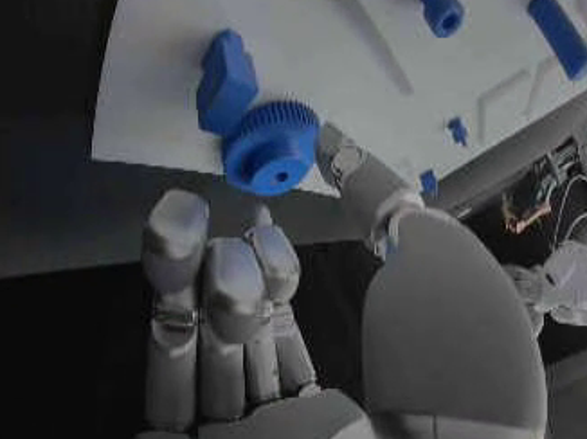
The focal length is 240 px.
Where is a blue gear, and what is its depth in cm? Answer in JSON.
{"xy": [272, 146], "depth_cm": 11.7}
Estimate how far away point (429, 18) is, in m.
0.062
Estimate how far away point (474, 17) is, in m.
0.079
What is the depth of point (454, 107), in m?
0.167
